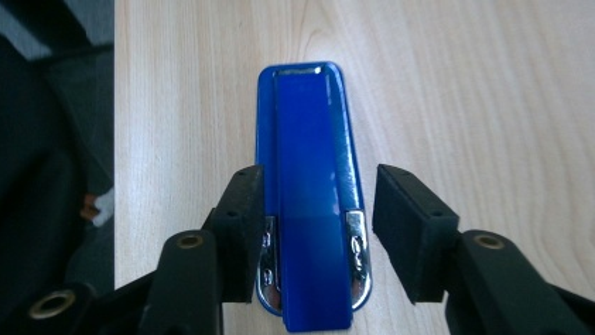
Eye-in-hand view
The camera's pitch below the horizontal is 77°.
